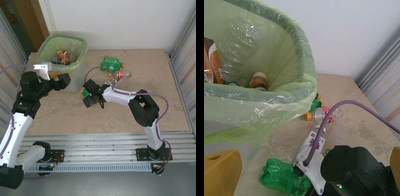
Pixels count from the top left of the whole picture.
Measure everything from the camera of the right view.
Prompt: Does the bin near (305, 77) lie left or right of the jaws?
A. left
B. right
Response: A

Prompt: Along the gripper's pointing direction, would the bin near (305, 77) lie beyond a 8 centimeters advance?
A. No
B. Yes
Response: B

